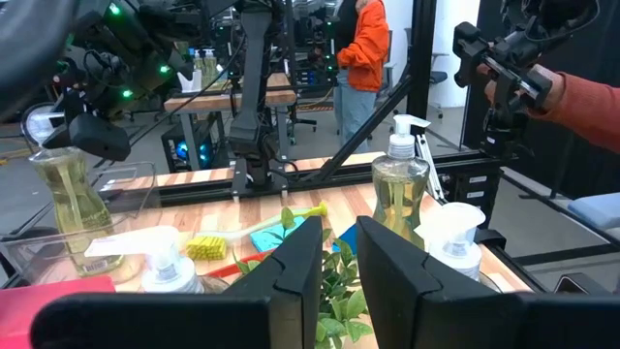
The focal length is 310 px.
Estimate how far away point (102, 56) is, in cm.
38.9
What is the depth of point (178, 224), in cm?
61.7
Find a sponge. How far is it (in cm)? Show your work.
Pixel: (205, 247)
Edge pixels: (186, 248), (225, 248)
Span in pixels = 225 − 186 = 39 px
Physical span ≈ 6.7 cm
Distance from the camera = focal length × physical span / span in pixels = 310 × 6.7 / 39 = 53.3 cm
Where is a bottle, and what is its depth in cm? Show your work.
Pixel: (401, 170)
Edge pixels: (373, 178), (426, 182)
Span in pixels = √((426 − 373)² + (182 − 178)²) = 53 px
Physical span ≈ 5.9 cm
Distance from the camera = focal length × physical span / span in pixels = 310 × 5.9 / 53 = 34.5 cm
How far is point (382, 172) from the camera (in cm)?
34.7
